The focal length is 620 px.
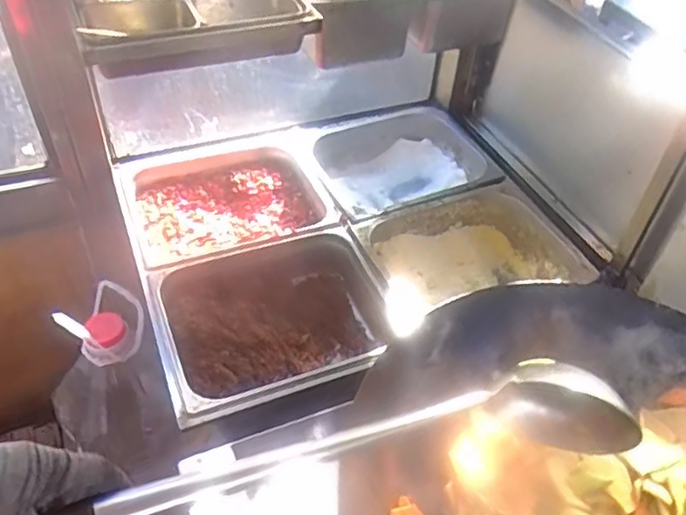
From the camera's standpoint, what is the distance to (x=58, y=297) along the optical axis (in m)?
1.200

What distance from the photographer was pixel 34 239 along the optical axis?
113.4 cm

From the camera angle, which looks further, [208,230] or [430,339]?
[208,230]

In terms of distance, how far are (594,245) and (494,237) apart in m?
0.175

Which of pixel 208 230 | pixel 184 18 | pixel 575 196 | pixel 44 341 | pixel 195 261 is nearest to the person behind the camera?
pixel 184 18

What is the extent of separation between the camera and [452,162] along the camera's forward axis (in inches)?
49.27

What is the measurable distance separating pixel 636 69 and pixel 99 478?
1187 millimetres

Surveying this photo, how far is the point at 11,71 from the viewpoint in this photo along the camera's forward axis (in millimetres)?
925

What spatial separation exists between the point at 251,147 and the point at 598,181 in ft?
2.494

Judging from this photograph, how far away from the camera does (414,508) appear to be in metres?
0.595

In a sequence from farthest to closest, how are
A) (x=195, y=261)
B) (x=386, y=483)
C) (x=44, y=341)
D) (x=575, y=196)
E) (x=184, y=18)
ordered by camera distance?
(x=575, y=196) → (x=44, y=341) → (x=195, y=261) → (x=184, y=18) → (x=386, y=483)

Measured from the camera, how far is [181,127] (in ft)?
3.753

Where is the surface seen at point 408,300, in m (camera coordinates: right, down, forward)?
(0.111, 0.073, 1.037)

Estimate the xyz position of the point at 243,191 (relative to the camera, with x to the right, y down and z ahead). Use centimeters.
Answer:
(-18.9, -12.4, 116.6)

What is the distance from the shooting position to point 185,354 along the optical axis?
86.4 cm

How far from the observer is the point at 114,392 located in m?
1.056

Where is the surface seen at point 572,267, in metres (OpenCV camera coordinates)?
(0.376, 0.016, 1.010)

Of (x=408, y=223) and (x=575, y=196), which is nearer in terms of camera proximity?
(x=408, y=223)

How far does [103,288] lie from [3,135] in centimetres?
30.3

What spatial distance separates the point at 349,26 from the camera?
2.924ft

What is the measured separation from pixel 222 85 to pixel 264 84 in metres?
0.083

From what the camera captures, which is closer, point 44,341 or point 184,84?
point 184,84

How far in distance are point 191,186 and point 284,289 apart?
0.928 ft
